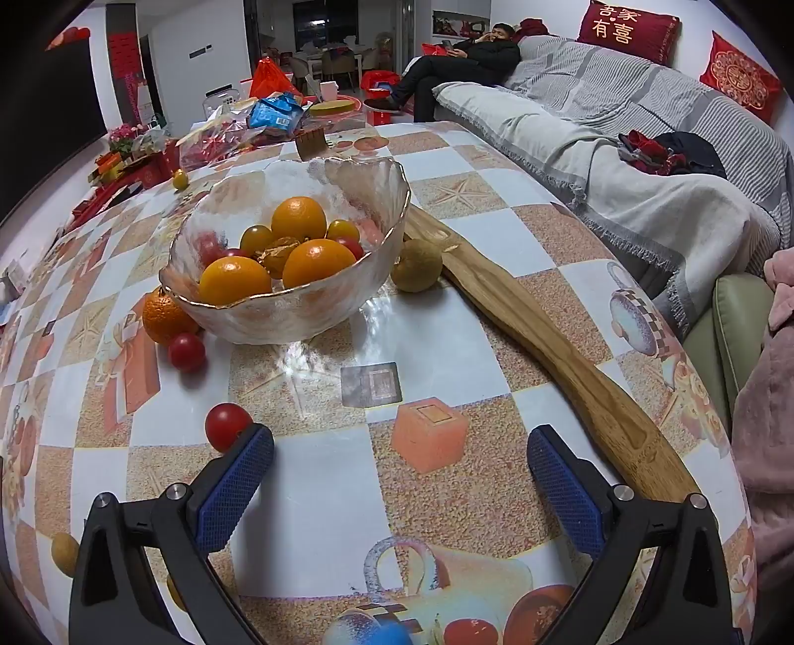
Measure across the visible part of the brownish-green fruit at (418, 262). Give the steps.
Real span ≈ 2.9 cm
Edges: (409, 293), (426, 238)
Span in the image = √((426 − 409)² + (293 − 238)²) = 58 px
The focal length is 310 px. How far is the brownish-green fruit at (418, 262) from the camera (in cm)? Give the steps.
Distance from the camera = focal length × real span ÷ span in the image = 310 × 2.9 ÷ 58 = 15.5 cm
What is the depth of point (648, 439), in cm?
9.4
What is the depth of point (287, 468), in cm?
10.6
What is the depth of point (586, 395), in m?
0.110
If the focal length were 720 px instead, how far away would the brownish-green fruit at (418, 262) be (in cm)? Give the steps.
Distance from the camera = focal length × real span ÷ span in the image = 720 × 2.9 ÷ 58 = 36.0 cm
